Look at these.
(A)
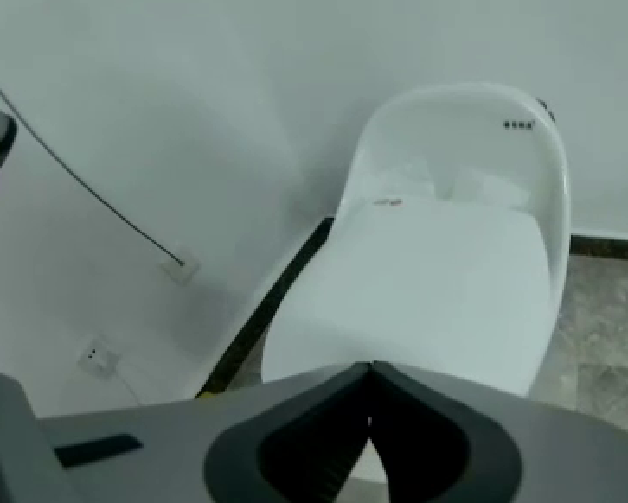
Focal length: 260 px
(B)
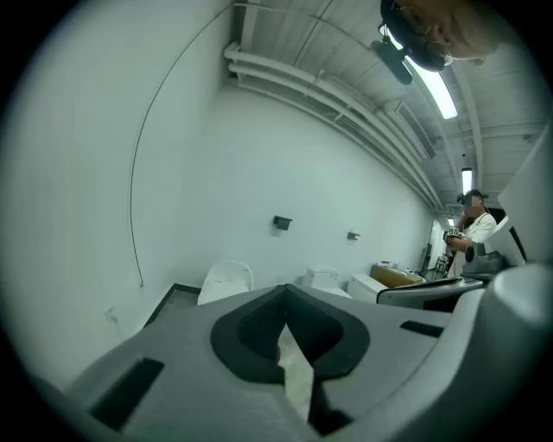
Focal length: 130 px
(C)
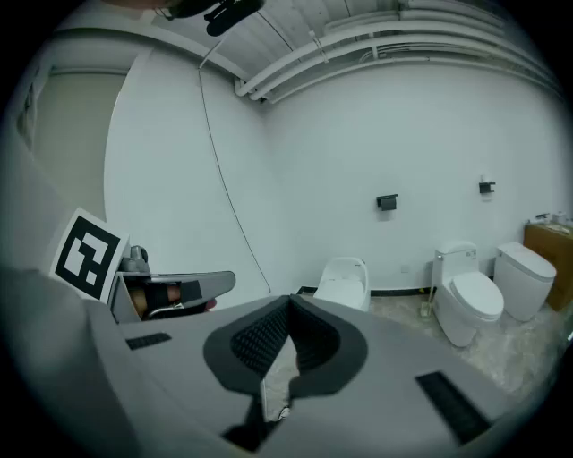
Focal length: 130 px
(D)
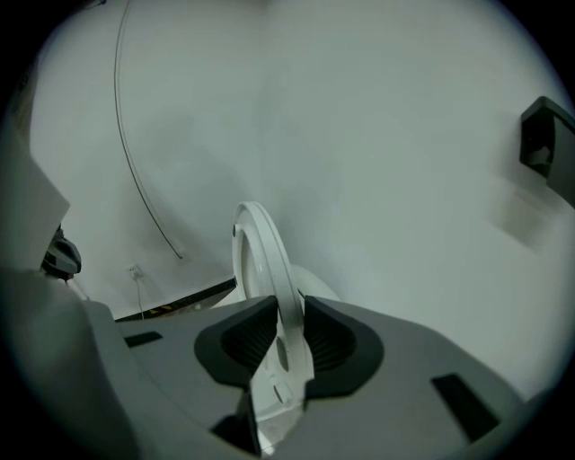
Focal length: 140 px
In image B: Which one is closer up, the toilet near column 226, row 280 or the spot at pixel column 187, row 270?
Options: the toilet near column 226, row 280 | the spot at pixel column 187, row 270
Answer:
the toilet near column 226, row 280
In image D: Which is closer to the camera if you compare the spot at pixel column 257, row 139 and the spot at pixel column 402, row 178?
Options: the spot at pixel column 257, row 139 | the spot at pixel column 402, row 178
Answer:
the spot at pixel column 402, row 178
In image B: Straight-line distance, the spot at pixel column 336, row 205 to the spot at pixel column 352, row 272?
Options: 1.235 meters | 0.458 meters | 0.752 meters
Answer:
1.235 meters
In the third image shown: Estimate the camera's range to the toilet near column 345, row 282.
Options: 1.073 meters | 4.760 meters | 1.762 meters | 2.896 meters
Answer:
1.073 meters
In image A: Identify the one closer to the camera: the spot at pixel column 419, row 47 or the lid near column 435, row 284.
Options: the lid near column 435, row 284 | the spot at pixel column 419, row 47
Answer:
the lid near column 435, row 284
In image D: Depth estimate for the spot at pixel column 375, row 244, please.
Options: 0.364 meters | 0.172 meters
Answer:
0.364 meters
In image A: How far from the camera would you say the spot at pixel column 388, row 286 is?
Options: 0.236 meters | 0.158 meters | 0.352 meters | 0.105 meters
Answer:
0.352 meters
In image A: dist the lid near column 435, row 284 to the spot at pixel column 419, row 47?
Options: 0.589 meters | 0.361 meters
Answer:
0.589 meters
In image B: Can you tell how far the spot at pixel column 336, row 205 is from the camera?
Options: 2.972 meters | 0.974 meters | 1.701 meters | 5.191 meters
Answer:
1.701 meters
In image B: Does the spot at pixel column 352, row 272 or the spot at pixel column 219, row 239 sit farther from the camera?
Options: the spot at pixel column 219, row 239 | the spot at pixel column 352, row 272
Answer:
the spot at pixel column 352, row 272
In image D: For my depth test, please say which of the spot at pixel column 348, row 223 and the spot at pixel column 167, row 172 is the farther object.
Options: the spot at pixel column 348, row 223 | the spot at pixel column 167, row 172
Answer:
the spot at pixel column 167, row 172
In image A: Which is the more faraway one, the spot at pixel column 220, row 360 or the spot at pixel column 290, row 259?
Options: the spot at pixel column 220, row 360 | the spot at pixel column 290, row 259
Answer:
the spot at pixel column 290, row 259
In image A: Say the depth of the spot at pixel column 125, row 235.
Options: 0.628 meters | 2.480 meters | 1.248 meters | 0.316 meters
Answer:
0.628 meters
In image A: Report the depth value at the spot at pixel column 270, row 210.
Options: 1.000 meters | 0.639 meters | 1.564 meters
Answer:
1.000 meters
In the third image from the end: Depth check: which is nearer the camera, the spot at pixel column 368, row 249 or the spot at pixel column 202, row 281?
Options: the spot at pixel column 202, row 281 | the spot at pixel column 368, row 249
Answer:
the spot at pixel column 202, row 281
